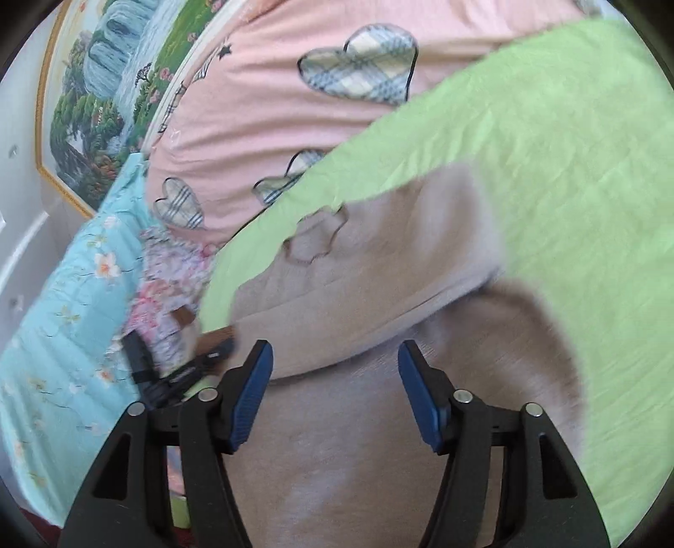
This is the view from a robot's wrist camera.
What margin of depth does pixel column 312, row 124 have over pixel column 471, row 307?
Pixel column 312, row 124 sits 0.245 meters further back.
How far does pixel column 211, row 228 lie from the point of view of this shot?
Around 0.655 meters.
When you look at this photo, can you tell me which of the two, pixel column 363, row 403 or pixel column 394, row 159, is positioned farther away from the camera that took it?
The farther one is pixel column 394, row 159.
Please report the distance between the lens and pixel column 552, row 285.
The camera is 0.136 meters from pixel column 552, row 285.
Pixel column 172, row 227 — depth?
0.686 meters, roughly.
how far is pixel column 211, row 228 from pixel column 394, row 159 in real life
Best guess: 0.516 meters.
